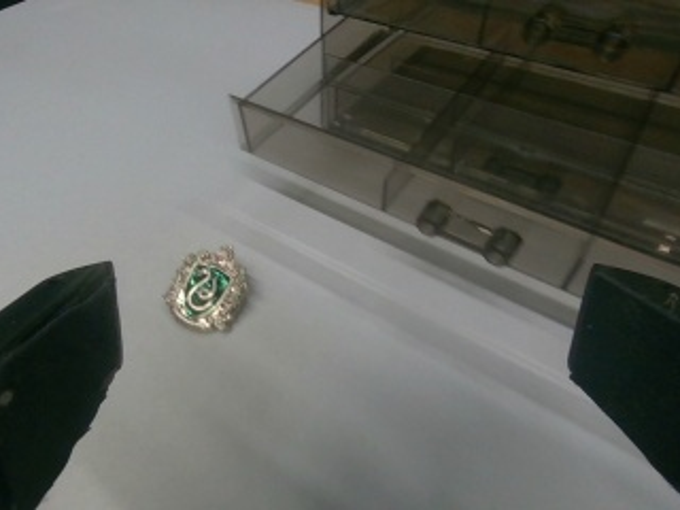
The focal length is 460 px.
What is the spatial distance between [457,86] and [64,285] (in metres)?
0.20

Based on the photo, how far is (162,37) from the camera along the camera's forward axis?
38.1cm

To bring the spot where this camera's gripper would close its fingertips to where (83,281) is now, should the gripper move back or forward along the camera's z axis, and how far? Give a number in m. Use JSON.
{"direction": "back", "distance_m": 0.039}

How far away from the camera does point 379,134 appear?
10.25 inches

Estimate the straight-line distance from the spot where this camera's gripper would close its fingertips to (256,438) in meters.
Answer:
0.08

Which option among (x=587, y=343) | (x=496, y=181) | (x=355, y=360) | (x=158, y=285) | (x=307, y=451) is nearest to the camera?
(x=587, y=343)

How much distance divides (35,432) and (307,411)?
120mm

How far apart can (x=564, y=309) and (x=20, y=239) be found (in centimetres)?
26.0

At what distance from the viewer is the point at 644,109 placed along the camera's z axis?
0.19m

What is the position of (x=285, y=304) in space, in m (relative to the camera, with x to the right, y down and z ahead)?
(-0.024, 0.022, 0.200)

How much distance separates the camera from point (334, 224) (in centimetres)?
23.3

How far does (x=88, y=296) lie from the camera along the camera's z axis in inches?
2.79

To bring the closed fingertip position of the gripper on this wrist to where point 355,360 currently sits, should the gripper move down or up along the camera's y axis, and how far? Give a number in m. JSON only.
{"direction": "down", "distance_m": 0.035}

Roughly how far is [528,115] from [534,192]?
4.2 cm

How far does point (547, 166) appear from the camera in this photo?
219 mm

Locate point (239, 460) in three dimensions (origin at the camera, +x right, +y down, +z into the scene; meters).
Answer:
(-0.035, 0.071, 0.158)

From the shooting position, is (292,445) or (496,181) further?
(496,181)

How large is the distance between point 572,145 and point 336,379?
0.461 ft

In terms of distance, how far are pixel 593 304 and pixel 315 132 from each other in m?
0.12

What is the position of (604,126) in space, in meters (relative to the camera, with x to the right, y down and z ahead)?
(0.107, -0.053, 0.199)

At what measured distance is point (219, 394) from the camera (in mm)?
173

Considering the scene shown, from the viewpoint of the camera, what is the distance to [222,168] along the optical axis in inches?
10.29

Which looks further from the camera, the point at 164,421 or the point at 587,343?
the point at 164,421

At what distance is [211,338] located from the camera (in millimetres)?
188

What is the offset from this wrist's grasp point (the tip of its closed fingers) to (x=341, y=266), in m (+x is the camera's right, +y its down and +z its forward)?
(0.002, -0.001, 0.103)

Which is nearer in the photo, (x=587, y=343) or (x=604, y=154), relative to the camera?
(x=587, y=343)

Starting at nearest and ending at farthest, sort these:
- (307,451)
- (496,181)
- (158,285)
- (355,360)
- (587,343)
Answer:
(587,343)
(307,451)
(355,360)
(158,285)
(496,181)
